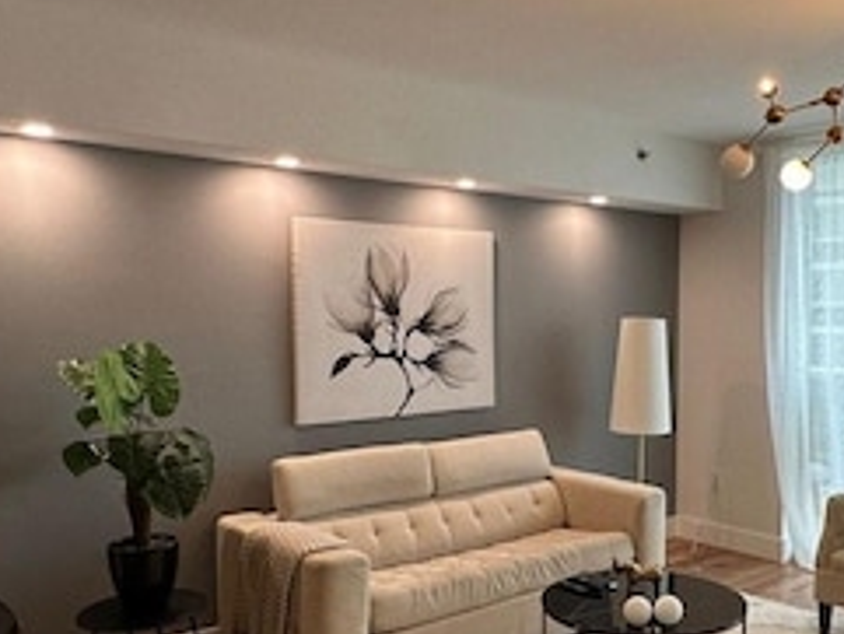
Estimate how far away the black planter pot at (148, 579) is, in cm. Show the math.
Opposite edges: (144, 536), (144, 625)
Actual size ~ 32.5 cm
Size in the image = 625 - 536 = 89 px
Focal length ~ 910 px
Distance = focal length * actual size / size in the image = 910 * 32.5 / 89 = 332.3 cm
